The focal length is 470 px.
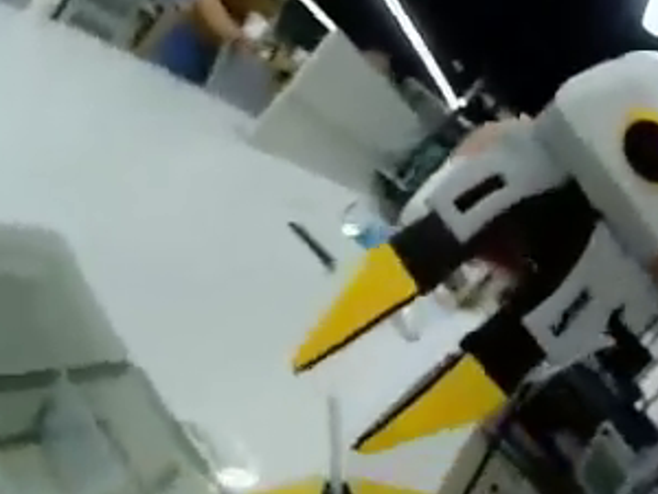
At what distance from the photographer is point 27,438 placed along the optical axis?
0.622 ft

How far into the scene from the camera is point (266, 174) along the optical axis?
1.007m

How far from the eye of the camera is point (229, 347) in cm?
39.4

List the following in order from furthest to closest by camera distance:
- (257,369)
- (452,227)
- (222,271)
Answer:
(222,271) → (257,369) → (452,227)

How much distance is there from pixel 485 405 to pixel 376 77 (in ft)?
4.525

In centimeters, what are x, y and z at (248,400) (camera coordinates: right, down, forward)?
(-6.4, 12.1, 35.3)

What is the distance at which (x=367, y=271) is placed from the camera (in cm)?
15.0

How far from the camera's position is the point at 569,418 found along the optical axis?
2563 mm

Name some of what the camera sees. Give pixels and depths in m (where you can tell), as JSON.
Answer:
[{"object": "fixture", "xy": [3, 451], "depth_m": 0.173}, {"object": "thin clear divider", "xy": [334, 440]}]

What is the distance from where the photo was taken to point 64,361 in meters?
0.217

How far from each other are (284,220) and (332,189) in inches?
24.33

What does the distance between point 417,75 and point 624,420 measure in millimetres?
4022

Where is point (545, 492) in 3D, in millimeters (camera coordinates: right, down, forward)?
(1359, 1512, 2384)

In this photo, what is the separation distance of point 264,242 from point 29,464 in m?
0.499

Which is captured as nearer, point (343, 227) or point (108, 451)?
point (108, 451)

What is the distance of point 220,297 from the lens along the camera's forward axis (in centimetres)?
45.4

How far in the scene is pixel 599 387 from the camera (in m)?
2.569

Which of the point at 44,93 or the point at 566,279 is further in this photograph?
the point at 44,93
